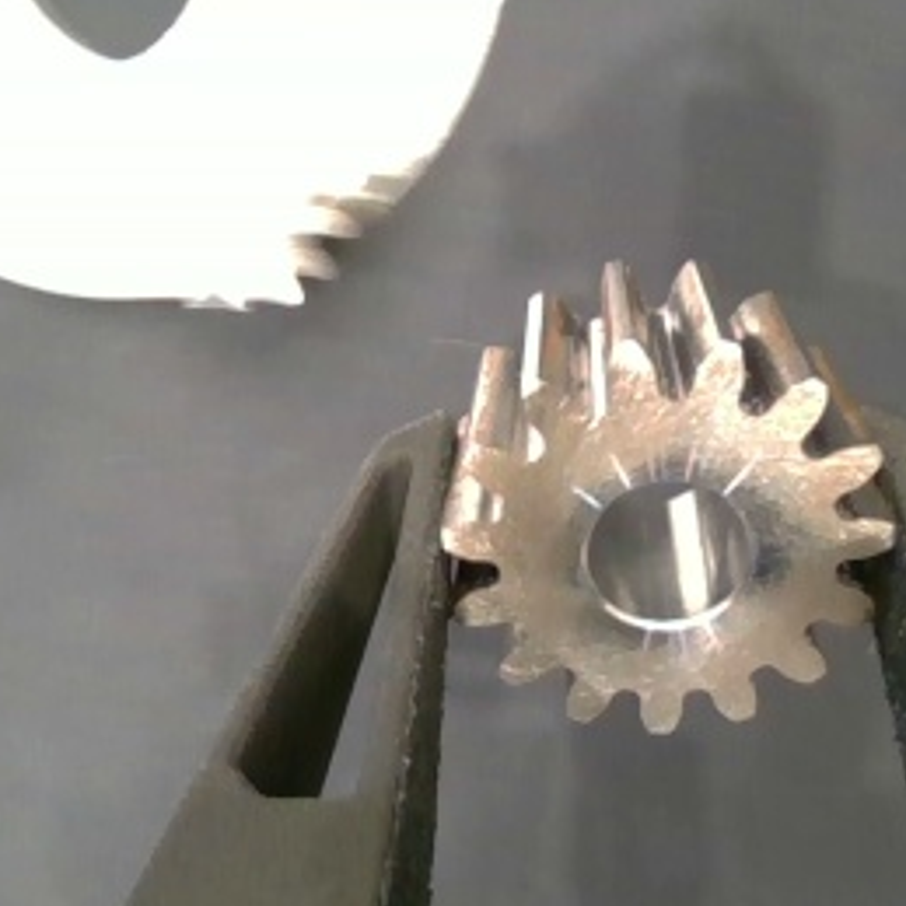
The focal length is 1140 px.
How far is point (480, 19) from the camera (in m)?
0.207
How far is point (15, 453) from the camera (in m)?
0.247
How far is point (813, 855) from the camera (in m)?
0.250
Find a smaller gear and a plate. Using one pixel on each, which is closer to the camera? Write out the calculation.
Smaller gear: pixel (659, 543), depth ≈ 10.6 cm
Plate: pixel (327, 113), depth ≈ 21.1 cm
Comparison: 10.6 < 21.1
Answer: smaller gear
